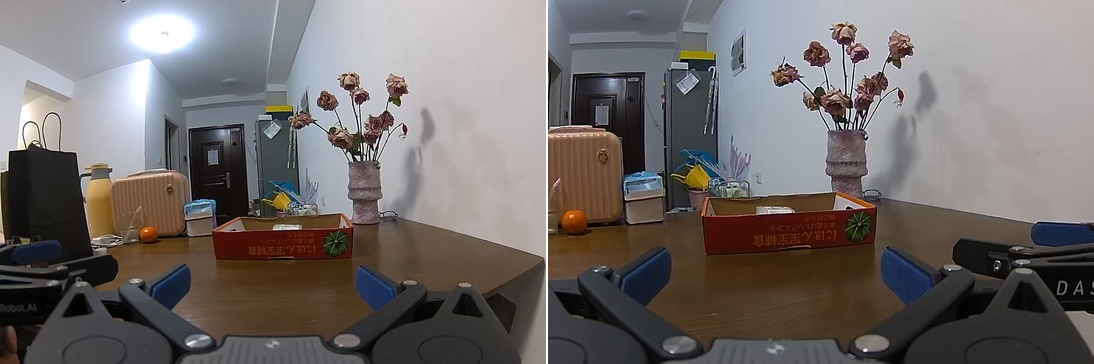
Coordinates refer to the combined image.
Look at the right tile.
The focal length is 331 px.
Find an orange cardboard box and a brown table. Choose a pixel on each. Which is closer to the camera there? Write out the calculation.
Orange cardboard box: at (792, 232), depth ≈ 57.5 cm
Brown table: at (779, 288), depth ≈ 42.2 cm
Depths: 42.2 < 57.5
Answer: brown table
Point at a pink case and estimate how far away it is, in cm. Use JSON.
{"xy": [567, 175], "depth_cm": 68.6}
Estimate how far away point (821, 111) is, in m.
1.58
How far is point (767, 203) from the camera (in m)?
0.79
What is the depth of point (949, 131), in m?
0.88
